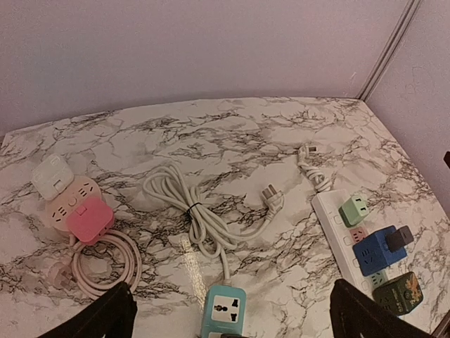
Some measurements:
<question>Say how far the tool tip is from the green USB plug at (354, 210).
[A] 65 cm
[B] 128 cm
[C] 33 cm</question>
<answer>[C]</answer>
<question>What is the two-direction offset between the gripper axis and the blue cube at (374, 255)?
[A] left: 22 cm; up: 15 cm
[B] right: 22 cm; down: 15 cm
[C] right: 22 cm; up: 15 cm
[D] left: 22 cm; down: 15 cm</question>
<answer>[B]</answer>
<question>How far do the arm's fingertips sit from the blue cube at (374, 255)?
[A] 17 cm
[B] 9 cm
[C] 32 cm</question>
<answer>[C]</answer>
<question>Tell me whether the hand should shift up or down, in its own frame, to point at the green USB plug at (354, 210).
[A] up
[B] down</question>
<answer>[B]</answer>
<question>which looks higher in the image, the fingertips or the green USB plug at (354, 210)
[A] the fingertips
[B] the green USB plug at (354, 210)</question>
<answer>[B]</answer>
